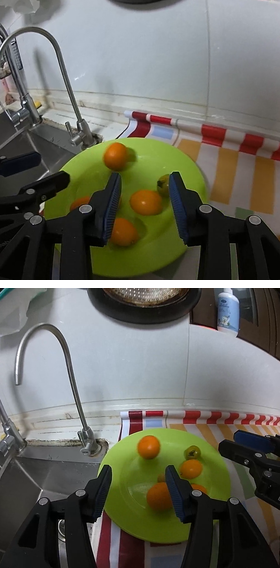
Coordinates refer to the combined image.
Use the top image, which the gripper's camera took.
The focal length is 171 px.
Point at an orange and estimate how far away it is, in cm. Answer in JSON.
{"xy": [115, 156], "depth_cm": 24.4}
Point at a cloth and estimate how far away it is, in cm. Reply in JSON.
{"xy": [253, 176], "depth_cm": 21.6}
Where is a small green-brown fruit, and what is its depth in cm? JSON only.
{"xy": [163, 185], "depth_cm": 20.0}
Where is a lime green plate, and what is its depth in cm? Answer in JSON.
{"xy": [186, 161], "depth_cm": 23.7}
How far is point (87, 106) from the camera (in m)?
0.413
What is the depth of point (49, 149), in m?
0.362
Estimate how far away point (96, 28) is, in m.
0.285
